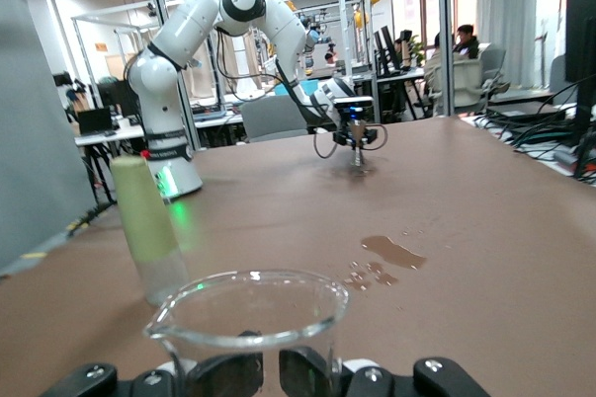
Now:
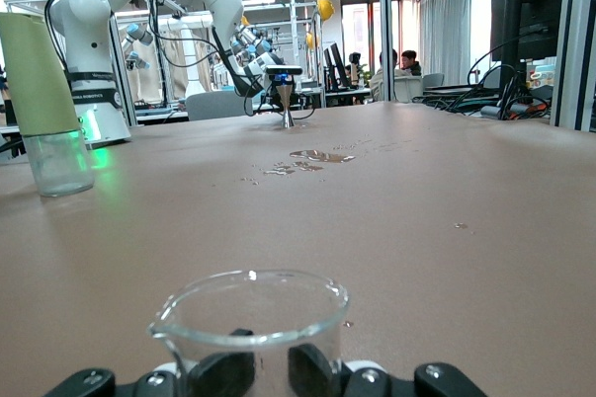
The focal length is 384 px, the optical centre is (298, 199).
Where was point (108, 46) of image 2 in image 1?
[177, 106]
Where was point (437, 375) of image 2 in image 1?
on the gripper
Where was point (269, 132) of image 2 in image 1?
[332, 185]
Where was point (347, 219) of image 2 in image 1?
hidden
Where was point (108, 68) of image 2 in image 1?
[178, 126]
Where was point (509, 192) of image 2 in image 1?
[588, 362]
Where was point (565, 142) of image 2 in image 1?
out of view
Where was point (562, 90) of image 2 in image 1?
out of view
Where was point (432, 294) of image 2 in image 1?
out of view
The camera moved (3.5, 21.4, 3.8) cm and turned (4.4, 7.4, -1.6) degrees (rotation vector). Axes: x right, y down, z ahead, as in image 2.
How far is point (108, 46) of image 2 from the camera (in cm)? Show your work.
In image 1: (177, 106)
Lens distortion: small
With the camera's turn undone = (177, 106) rotated by (-4.4, -7.4, 1.6) degrees = (125, 129)
Disparity in y = 129 − 46 = 83 px
Pixels from centre = 129 − 199 = -70 px
Depth = (focal length × move down − pixels from centre × move ahead) / disparity = (384 × 21.4 − (-70) × 3.8) / 83 = (8217.6 − (-266)) / 83 = 8483.6 / 83 = 102.2 cm
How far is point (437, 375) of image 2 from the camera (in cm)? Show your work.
In image 1: it moves with the camera, so can't triangulate
Estimated depth ≈ 10.1 cm
